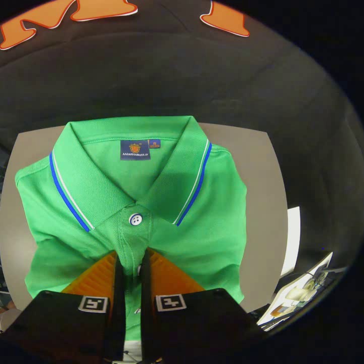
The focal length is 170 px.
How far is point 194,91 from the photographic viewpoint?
55.7 centimetres

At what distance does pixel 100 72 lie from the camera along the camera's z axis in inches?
14.55

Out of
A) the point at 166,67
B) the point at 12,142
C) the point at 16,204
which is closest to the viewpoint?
the point at 16,204

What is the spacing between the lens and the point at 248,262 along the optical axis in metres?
0.205

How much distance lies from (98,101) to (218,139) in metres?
0.504

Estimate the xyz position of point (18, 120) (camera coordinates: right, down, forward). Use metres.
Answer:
(-0.672, -0.340, 0.404)

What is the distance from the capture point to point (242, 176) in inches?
9.50

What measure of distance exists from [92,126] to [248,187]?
0.235m

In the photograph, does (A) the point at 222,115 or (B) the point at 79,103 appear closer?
(B) the point at 79,103

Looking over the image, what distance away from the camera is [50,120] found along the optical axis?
495 millimetres

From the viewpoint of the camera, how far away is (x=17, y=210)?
136mm

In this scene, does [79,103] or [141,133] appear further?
[79,103]

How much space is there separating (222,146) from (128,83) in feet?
1.441

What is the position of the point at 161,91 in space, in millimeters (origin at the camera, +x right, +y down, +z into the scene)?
(-47, -381, 528)

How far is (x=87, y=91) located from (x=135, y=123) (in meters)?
0.439

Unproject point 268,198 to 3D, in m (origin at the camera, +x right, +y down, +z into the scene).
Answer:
(0.144, 0.027, 0.243)

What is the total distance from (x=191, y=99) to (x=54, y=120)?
588 millimetres

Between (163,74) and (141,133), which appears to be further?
(163,74)

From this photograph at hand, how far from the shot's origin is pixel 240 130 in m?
0.281

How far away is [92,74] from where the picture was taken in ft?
1.198

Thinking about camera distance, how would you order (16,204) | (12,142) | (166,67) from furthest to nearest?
1. (12,142)
2. (166,67)
3. (16,204)

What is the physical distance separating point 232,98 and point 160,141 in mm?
611

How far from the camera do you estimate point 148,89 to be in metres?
0.503
